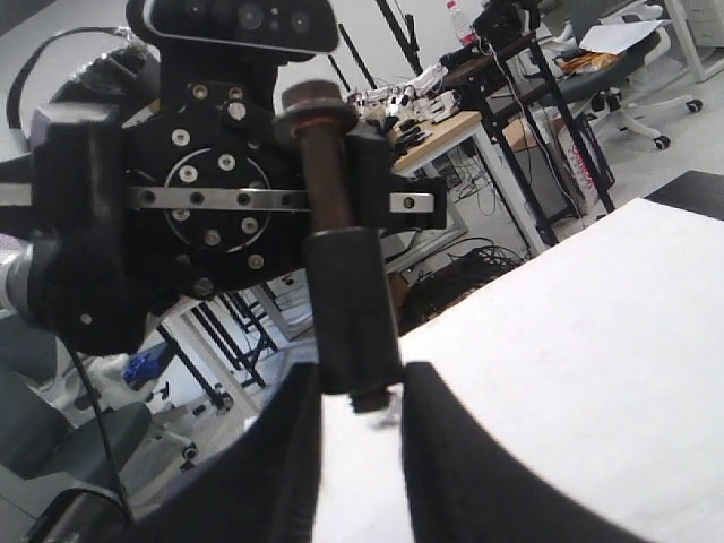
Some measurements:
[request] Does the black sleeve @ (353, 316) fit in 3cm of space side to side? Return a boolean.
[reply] true
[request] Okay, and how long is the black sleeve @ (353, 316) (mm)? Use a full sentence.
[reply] The longest measurement of the black sleeve @ (353, 316) is around 34mm.
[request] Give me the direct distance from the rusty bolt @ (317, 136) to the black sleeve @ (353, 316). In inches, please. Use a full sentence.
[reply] The segment joining the rusty bolt @ (317, 136) and the black sleeve @ (353, 316) has a length of 1.7in.
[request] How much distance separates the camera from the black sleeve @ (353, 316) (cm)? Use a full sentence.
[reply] The z-distance from the camera to the black sleeve @ (353, 316) is 11.4cm.
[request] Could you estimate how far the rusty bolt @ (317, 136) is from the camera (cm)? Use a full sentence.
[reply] In camera coordinates, the rusty bolt @ (317, 136) has a depth of 12.9cm.
